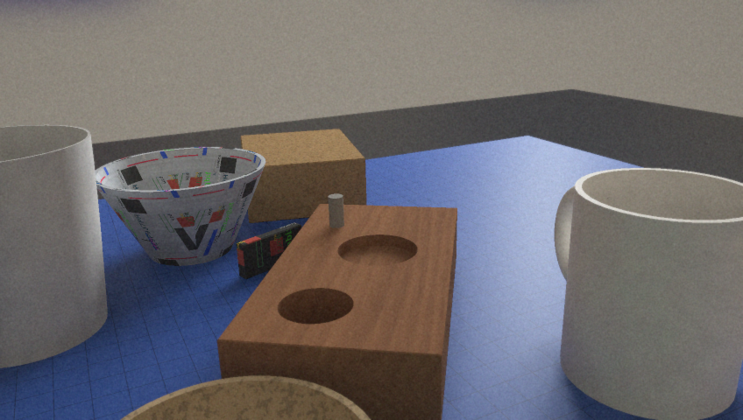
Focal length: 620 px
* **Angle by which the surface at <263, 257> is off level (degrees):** 90 deg
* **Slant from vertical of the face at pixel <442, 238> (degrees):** 90 deg
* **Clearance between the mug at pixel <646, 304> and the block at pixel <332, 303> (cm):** 5.7 centimetres
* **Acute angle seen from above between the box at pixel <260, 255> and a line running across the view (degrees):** 47 deg
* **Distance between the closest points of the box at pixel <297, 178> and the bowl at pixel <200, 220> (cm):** 0.9 centimetres
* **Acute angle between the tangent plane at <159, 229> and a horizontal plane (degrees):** 65 deg
